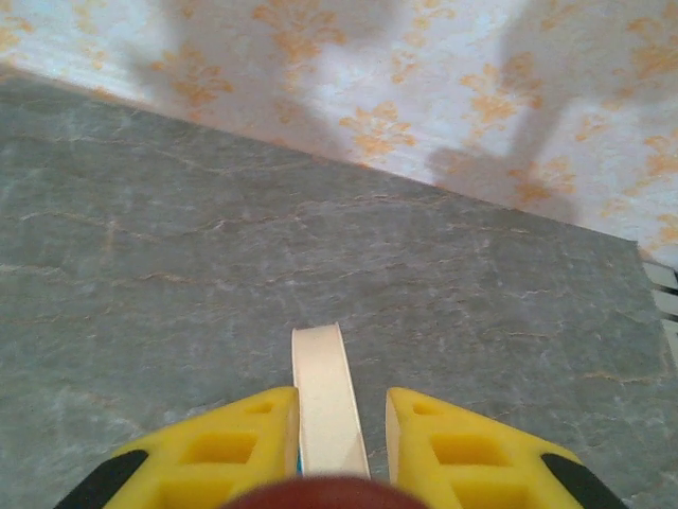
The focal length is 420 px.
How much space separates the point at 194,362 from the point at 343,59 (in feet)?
0.696

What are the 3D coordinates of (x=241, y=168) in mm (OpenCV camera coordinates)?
(-78, -63, 316)

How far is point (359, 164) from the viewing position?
0.348m

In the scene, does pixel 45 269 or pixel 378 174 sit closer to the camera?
pixel 45 269

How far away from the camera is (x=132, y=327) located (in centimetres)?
23.8

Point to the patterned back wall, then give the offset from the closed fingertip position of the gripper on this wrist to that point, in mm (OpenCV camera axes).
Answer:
(424, 95), offset (56, -143, 195)

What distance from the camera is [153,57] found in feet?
0.962

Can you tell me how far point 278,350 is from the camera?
252 millimetres

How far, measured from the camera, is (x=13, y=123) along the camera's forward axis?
28.7cm

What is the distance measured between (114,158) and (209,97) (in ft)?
0.269

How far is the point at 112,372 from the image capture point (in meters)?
0.223

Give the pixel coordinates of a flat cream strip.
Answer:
[323, 371]

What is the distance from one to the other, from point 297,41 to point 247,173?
0.327 ft

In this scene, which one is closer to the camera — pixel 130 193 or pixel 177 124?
pixel 130 193

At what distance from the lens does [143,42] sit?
285 mm

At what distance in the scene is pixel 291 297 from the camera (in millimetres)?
272

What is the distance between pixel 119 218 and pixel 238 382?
134 millimetres

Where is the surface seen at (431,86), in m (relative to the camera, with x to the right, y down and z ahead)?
(0.060, -0.112, 0.281)

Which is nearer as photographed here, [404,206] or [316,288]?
[316,288]
